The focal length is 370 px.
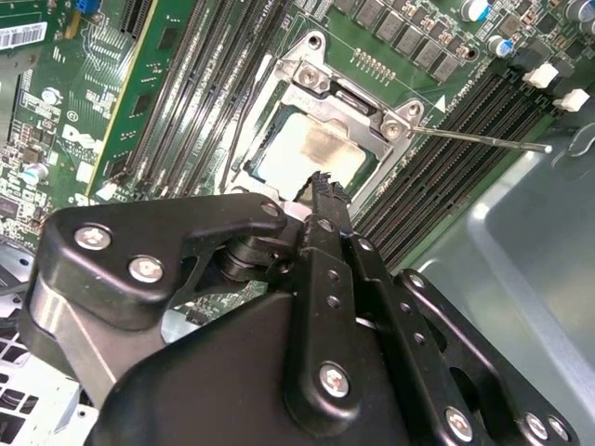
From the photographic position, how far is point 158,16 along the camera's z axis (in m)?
0.127

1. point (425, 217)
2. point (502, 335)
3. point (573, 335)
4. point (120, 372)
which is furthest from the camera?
point (425, 217)

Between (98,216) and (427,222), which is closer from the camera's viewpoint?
(98,216)

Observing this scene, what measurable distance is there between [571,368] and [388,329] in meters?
0.088

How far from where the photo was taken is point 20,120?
0.177 meters

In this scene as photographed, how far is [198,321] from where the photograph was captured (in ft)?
0.843

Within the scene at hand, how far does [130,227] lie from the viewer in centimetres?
7.7

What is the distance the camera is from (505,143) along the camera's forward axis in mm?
126

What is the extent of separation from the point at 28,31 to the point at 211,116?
2.89 inches

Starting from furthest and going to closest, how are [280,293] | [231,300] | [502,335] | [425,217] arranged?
[231,300]
[425,217]
[502,335]
[280,293]

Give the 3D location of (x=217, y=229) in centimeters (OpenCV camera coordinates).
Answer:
(-2.0, 0.2, 9.3)

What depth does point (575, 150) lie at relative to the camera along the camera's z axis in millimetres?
165

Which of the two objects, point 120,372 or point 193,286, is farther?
point 193,286

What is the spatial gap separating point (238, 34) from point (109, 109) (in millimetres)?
72

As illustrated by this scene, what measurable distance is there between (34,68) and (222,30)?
0.289 ft

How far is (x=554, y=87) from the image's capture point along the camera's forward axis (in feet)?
0.498

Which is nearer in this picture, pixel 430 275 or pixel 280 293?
pixel 280 293

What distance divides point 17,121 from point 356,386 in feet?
0.659

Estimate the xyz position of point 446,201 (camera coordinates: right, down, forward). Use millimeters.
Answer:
(82, -11, 200)

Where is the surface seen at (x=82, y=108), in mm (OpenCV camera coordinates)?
(-102, -54, 174)

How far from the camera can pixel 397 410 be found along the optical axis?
0.234 ft

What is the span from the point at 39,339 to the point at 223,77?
128 mm

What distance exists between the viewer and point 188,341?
65 mm
